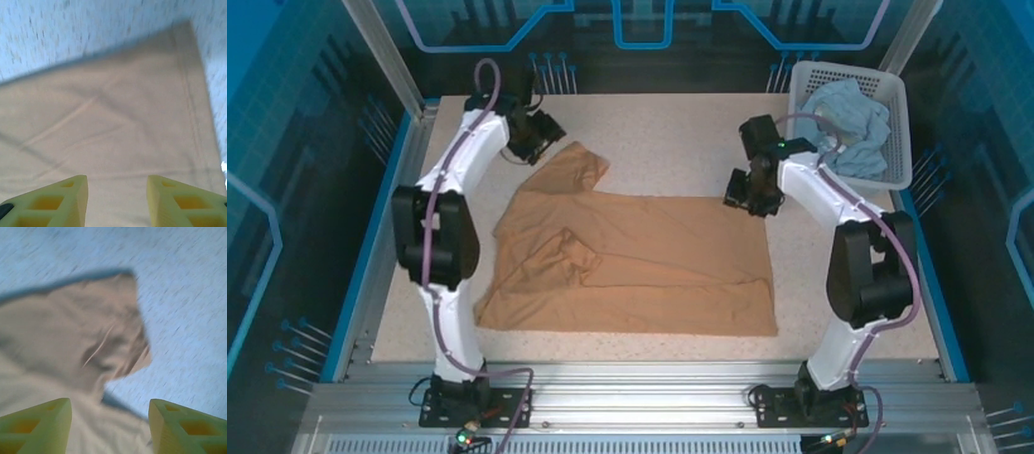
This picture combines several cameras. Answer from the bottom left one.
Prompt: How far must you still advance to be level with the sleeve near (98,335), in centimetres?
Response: 13.9 centimetres.

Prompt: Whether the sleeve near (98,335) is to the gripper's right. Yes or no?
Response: No.

